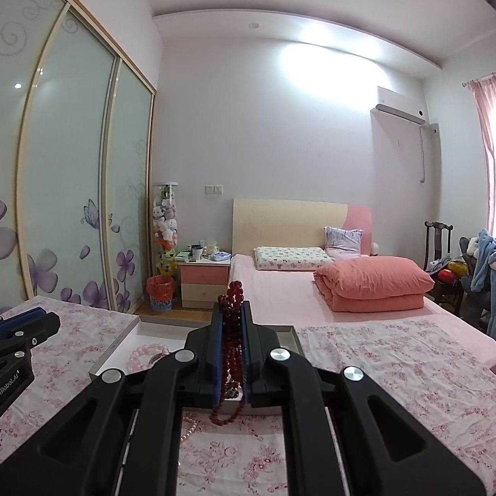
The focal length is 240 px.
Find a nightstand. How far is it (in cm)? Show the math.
Location: (205, 278)
Edge pixels: (202, 308), (204, 258)
Apparent span = sqrt((204 - 202)**2 + (308 - 258)**2) = 50 px
Real span ~ 47.9 cm
Distance from the camera = focal length * real span / apparent span = 240 * 47.9 / 50 = 229.9 cm
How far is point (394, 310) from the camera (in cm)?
113.9
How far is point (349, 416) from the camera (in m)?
0.051
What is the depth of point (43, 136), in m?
0.844
